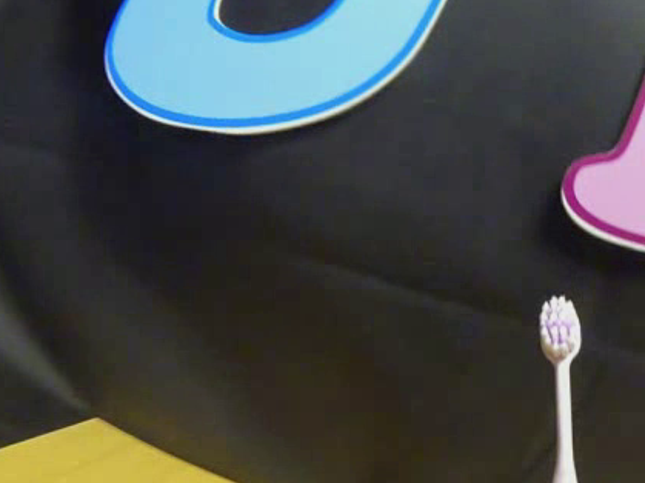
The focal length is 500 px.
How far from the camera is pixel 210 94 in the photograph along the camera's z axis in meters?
0.335

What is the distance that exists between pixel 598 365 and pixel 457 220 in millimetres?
140

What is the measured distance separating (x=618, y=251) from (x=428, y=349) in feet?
0.463

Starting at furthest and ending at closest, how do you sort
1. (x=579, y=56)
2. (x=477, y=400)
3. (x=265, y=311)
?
(x=265, y=311) → (x=477, y=400) → (x=579, y=56)

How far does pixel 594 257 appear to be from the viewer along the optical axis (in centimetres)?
26.1

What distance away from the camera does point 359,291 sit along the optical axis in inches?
12.49

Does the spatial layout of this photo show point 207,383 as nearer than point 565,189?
No

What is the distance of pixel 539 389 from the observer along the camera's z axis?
0.922 feet

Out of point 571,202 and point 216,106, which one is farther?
point 216,106

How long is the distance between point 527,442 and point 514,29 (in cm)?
31.3

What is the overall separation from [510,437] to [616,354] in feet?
0.327

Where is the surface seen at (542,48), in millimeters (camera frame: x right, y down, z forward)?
(122, -141, 266)

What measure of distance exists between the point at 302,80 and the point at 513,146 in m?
0.147

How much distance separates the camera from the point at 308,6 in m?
0.313

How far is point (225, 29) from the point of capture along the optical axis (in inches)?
13.08

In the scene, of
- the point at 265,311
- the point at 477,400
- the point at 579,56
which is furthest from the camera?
the point at 265,311

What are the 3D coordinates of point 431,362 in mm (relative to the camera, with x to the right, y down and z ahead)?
(68, 89, 307)

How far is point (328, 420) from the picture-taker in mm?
344

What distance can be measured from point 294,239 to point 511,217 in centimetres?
14.1

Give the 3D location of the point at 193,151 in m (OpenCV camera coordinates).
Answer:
(-0.100, -0.072, 0.349)

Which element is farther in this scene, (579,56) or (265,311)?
(265,311)

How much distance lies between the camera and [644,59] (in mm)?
243

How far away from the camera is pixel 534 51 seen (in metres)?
0.267
